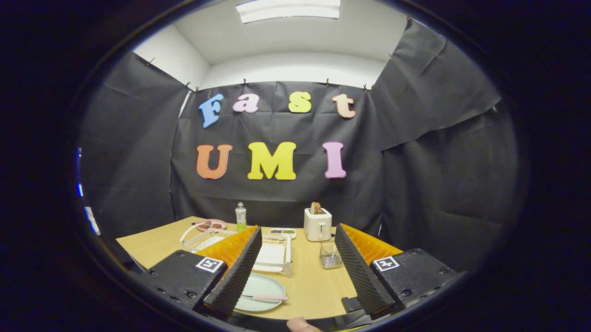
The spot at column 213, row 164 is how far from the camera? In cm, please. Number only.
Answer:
101.4
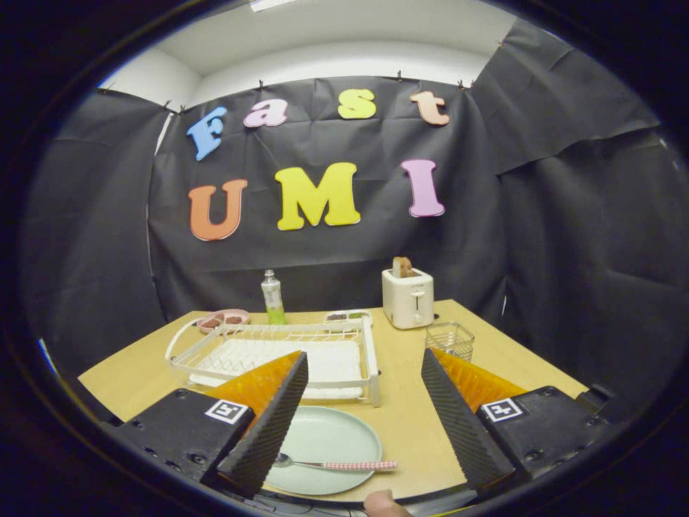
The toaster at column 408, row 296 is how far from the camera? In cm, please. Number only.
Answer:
61.8
